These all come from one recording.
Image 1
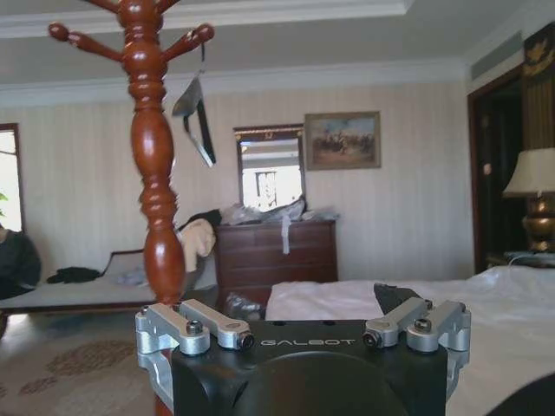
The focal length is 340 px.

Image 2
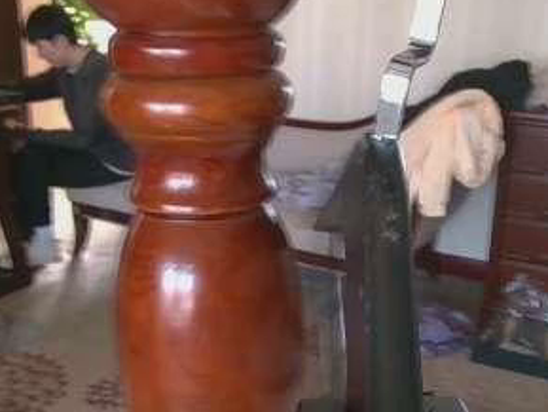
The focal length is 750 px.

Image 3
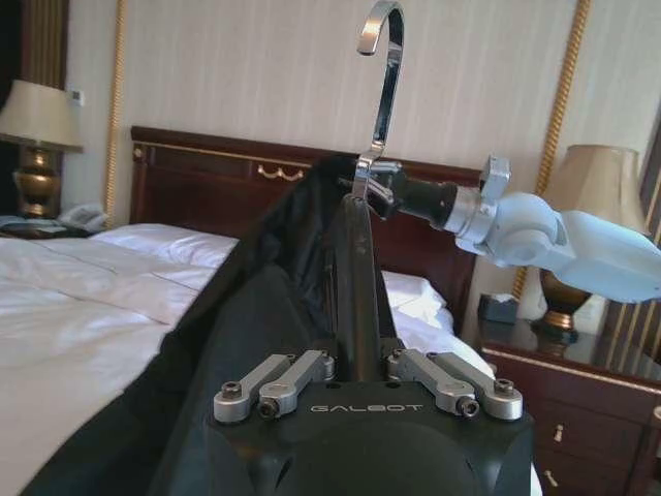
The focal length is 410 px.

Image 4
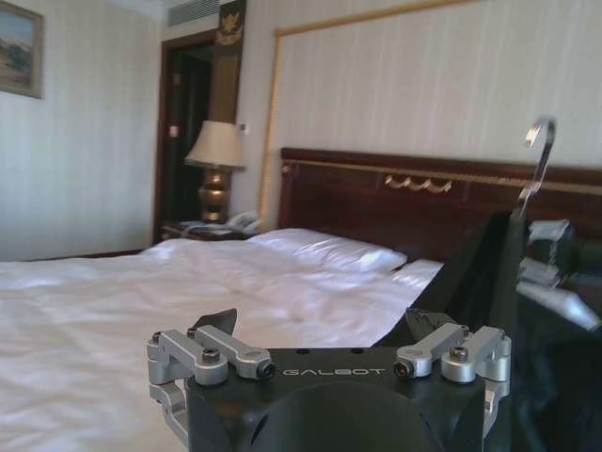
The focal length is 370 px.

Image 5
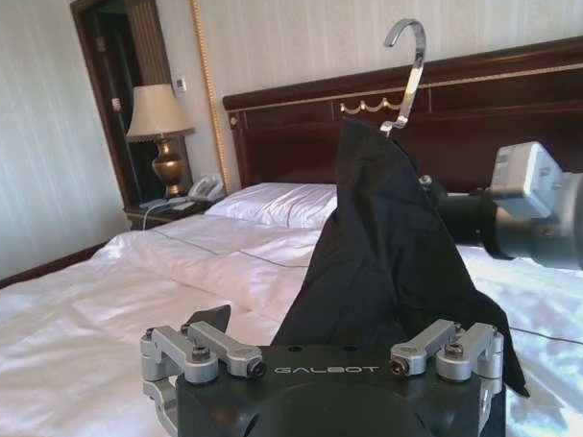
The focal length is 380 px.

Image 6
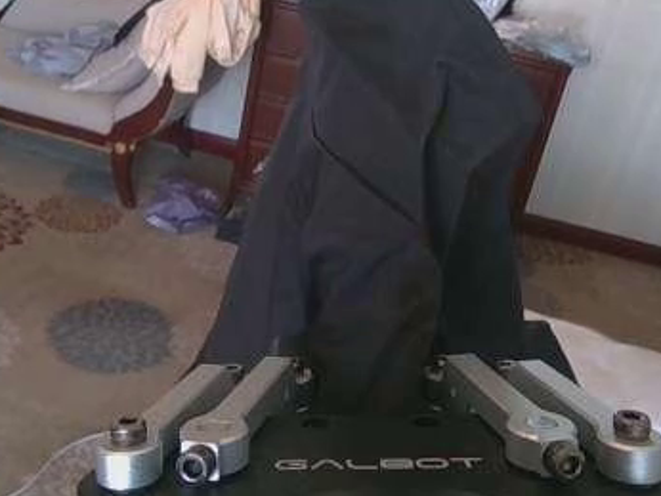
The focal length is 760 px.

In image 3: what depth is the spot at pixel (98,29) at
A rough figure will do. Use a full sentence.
The spot at pixel (98,29) lies at roughly 8 feet from the camera.

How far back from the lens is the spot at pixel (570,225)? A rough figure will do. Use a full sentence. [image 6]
The image puts the spot at pixel (570,225) at a depth of 11 feet.

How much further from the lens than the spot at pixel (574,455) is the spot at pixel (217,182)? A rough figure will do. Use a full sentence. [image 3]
The front-to-back separation from the spot at pixel (574,455) back to the spot at pixel (217,182) is 3 feet.

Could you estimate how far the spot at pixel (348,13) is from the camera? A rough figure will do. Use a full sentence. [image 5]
The camera is separated from the spot at pixel (348,13) by 6 feet.

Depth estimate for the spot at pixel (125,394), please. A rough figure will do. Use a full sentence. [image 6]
The depth of the spot at pixel (125,394) is 7 feet.

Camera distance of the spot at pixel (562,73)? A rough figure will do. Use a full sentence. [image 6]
From the lens, the spot at pixel (562,73) is about 9 feet away.

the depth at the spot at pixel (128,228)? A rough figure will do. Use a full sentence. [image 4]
The estimated depth of the spot at pixel (128,228) from the camera is 12 feet.

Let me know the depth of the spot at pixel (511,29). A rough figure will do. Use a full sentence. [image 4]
The spot at pixel (511,29) lies at roughly 6 feet from the camera.

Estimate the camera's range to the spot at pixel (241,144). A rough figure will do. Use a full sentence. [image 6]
The spot at pixel (241,144) sits 10 feet from the camera.

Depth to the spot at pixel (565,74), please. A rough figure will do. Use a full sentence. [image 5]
Judging by eye, the spot at pixel (565,74) is 4 feet from the camera.

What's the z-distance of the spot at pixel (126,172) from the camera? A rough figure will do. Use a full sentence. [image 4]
The z-distance from the camera to the spot at pixel (126,172) is 12 feet.

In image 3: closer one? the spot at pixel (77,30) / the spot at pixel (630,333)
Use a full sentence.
Of the two, the spot at pixel (77,30) and the spot at pixel (630,333), the one nearest the camera is the spot at pixel (630,333).

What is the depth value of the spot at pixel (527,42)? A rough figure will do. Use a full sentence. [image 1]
The image puts the spot at pixel (527,42) at a depth of 9 feet.

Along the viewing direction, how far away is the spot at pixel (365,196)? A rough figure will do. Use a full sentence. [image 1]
The distance from the camera to the spot at pixel (365,196) comes out to 12 feet.

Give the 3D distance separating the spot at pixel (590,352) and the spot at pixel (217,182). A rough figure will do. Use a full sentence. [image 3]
The spot at pixel (590,352) and the spot at pixel (217,182) sit about 6 feet from each other.

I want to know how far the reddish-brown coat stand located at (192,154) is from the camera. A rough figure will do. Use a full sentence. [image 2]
The reddish-brown coat stand located at (192,154) is at a depth of 1 foot.

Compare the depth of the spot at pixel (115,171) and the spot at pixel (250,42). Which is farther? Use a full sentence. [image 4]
Of the spot at pixel (115,171) and the spot at pixel (250,42), the more remote from the camera is the spot at pixel (115,171).

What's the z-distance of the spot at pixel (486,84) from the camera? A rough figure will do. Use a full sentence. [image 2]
The camera sees the spot at pixel (486,84) at a depth of 9 feet.

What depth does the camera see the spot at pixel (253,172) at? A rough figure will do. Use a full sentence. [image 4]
The spot at pixel (253,172) is at a depth of 9 feet.

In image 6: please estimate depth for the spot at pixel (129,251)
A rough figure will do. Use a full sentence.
The depth at the spot at pixel (129,251) is 9 feet.

